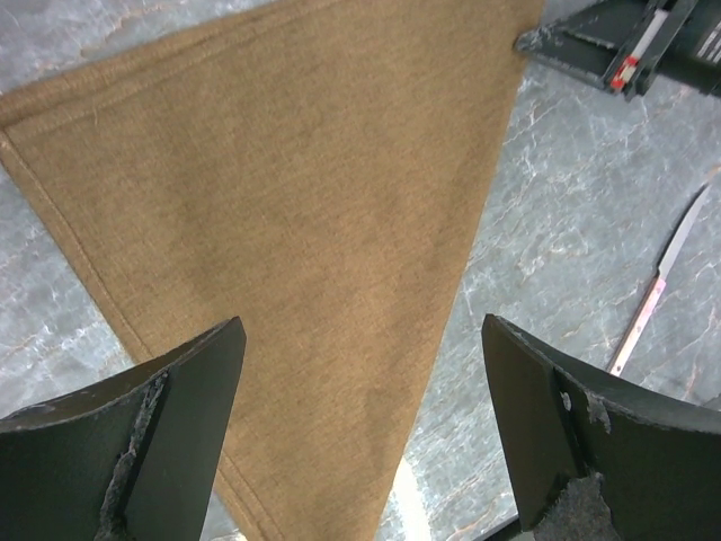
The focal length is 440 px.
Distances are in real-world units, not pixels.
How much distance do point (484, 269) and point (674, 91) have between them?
27.4 cm

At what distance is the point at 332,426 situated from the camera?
350mm

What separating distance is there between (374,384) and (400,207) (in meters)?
0.143

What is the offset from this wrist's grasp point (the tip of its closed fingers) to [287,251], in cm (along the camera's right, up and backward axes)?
(-5.5, 3.3, -16.6)

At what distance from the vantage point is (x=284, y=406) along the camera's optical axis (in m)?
0.334

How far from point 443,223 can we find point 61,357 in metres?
0.283

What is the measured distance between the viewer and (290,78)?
0.976ft

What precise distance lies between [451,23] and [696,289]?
40.4 cm

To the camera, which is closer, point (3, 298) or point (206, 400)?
point (206, 400)

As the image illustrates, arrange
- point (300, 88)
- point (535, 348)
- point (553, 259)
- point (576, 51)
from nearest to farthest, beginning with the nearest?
1. point (535, 348)
2. point (300, 88)
3. point (576, 51)
4. point (553, 259)

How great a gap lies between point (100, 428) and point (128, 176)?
0.805 feet

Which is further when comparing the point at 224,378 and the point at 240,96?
the point at 240,96

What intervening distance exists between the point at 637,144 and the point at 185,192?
41.2cm

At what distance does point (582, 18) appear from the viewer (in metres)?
0.327

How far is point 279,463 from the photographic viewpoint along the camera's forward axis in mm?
340

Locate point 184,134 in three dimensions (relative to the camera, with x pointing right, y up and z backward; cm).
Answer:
(-11.7, 8.8, -28.1)

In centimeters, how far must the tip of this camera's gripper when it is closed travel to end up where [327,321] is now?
18.9

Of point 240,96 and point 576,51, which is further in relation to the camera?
point 576,51

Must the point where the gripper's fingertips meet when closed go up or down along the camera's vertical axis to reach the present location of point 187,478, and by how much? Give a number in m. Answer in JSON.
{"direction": "down", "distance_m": 0.030}

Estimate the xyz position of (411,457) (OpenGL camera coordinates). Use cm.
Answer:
(3.9, -16.2, -38.5)

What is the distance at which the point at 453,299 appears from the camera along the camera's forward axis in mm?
374

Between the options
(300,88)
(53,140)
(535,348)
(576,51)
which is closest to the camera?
(535,348)

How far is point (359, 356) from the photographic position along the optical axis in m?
0.349

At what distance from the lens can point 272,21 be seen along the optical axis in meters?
0.288

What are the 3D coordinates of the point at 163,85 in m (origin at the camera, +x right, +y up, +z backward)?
(-0.126, 0.116, -0.272)

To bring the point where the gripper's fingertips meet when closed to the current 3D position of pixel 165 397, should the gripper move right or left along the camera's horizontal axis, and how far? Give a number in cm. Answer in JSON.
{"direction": "left", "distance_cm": 4.0}

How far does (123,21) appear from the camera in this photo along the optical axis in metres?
0.260
